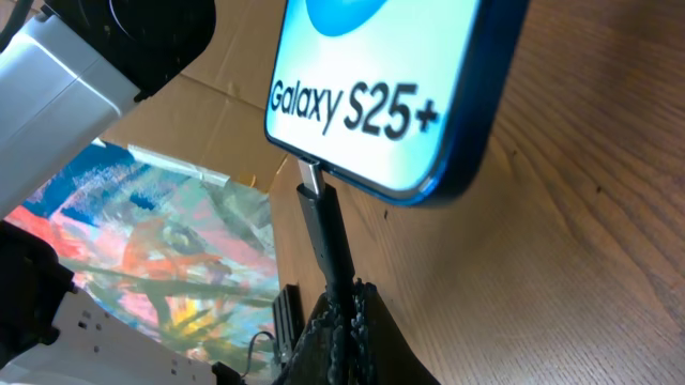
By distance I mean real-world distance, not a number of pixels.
Based on this photo, what's the distance between the spot at <593, 329> and the spot at <125, 57>?
32.9 cm.

Could you estimate how far the spot at <125, 57> is from the camera?
16.7 cm.

Of the two, the spot at <593, 329> and the spot at <564, 16>, which is closest to the camera?
The spot at <593, 329>.

In this photo, does the spot at <94, 329> lie less than 70 cm from the point the shot was taken from? (Y/N)
Y.

From the camera, how far is the spot at <580, 188>?
27.1 cm.

